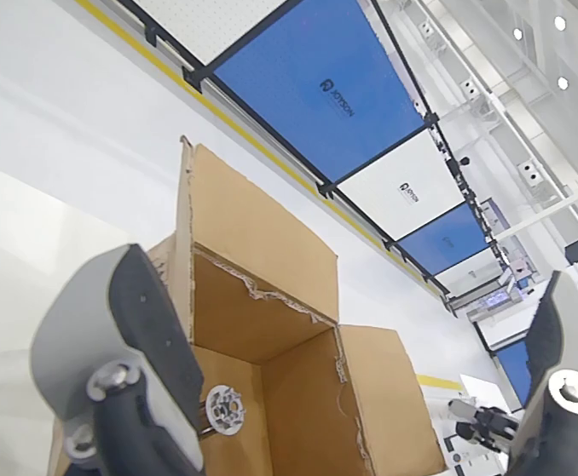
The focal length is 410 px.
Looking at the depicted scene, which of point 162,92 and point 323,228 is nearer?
point 162,92

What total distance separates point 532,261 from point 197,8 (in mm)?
5852

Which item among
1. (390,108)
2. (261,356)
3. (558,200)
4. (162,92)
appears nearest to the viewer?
(261,356)

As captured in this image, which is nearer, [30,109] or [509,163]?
[30,109]

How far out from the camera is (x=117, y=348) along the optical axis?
8.8 cm

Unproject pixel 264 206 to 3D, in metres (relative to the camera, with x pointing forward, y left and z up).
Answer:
(0.547, 0.031, 0.041)

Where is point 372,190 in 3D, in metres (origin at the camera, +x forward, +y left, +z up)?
(3.596, -0.751, 0.428)

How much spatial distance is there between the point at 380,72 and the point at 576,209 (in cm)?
512.1

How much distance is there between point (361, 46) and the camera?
99.33 inches

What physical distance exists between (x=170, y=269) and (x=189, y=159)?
131 mm

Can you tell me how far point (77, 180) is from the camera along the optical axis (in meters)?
1.43

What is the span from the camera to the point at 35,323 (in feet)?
1.43

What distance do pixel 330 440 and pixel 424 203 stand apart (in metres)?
3.64

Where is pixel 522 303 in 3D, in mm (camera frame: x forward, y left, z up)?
(5416, -3344, -942)

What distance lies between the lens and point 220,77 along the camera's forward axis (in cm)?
252.5

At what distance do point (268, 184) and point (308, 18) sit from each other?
995 millimetres

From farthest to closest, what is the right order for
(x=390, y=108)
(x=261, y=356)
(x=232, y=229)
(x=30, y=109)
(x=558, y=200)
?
(x=558, y=200) → (x=390, y=108) → (x=30, y=109) → (x=261, y=356) → (x=232, y=229)

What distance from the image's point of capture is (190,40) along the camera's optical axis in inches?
91.47

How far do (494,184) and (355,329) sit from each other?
6621mm

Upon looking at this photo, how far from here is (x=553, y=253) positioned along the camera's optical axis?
579.3 centimetres

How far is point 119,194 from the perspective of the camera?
1.55 metres

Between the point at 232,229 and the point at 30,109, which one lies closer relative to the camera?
the point at 232,229

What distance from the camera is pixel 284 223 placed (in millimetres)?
571
